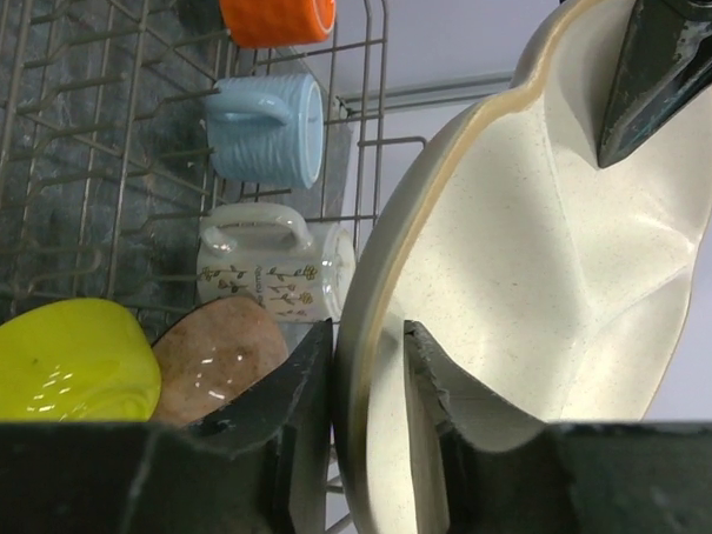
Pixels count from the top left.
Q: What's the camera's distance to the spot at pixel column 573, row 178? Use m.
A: 0.178
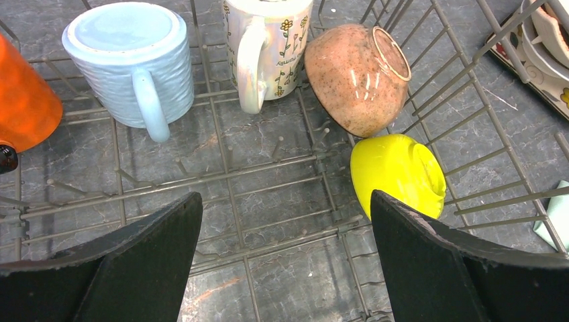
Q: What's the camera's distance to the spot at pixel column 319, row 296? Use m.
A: 0.330
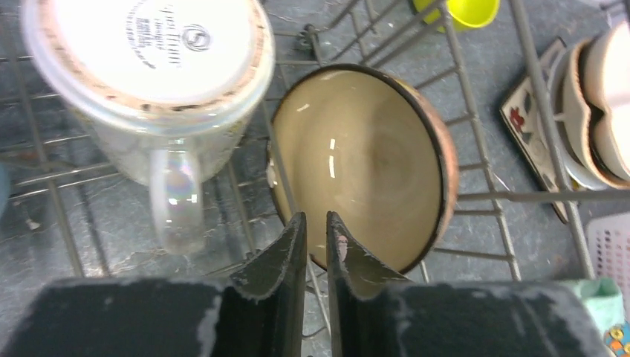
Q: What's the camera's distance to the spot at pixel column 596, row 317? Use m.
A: 0.421
